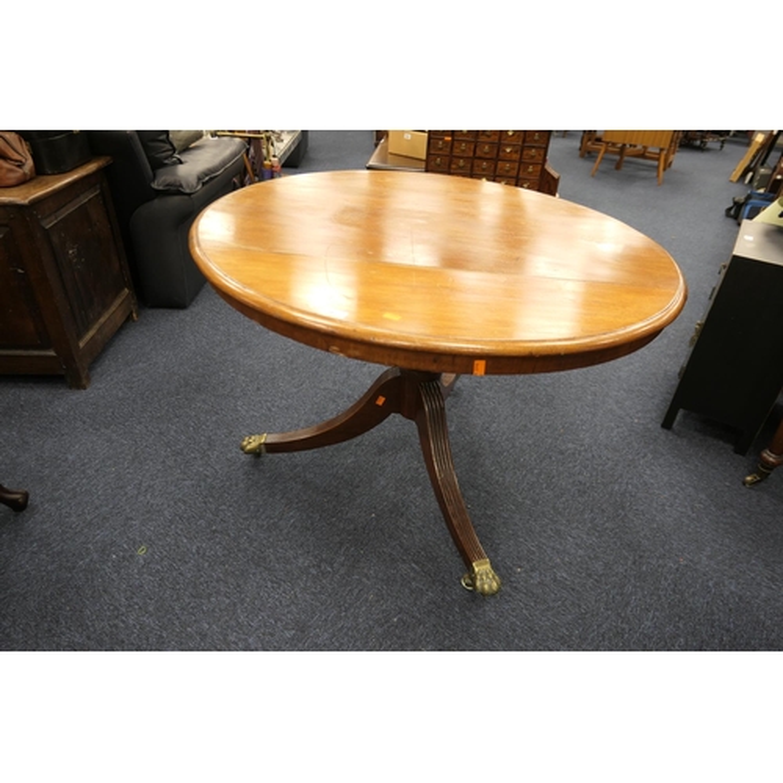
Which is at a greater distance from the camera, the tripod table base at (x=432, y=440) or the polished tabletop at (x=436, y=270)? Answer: the tripod table base
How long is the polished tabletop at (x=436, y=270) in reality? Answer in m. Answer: roughly 1.02 m
